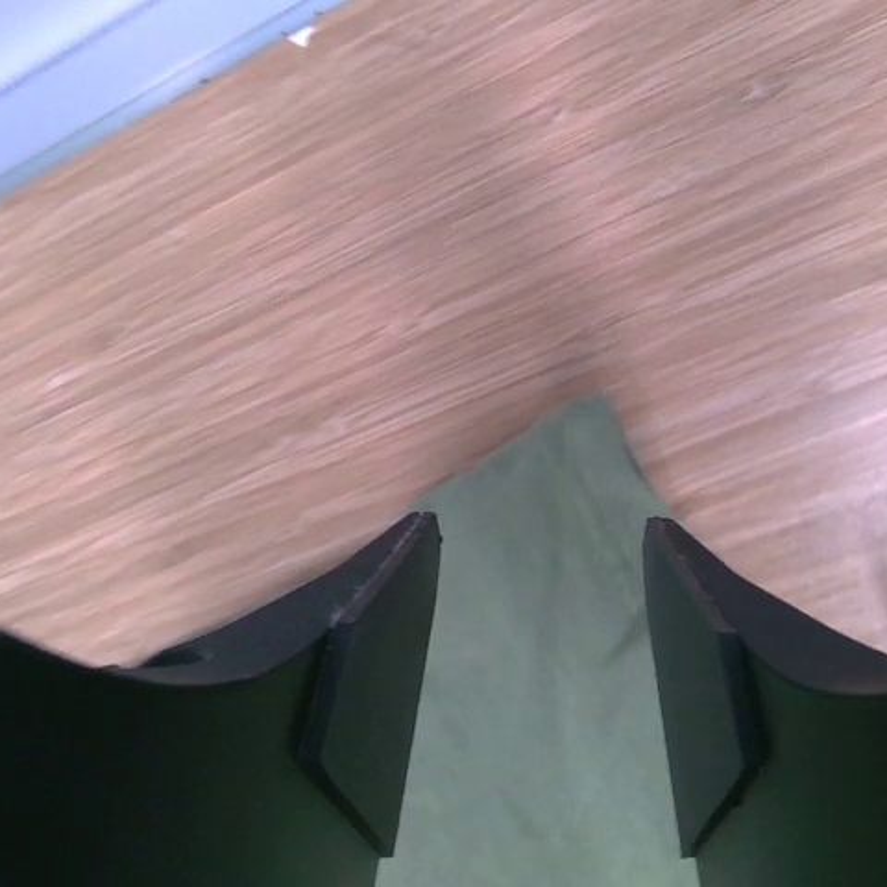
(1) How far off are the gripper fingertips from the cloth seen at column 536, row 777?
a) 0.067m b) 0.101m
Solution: b)
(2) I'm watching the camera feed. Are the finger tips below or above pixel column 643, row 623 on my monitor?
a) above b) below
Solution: a)
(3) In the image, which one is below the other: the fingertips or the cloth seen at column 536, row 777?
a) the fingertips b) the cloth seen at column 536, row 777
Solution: b)
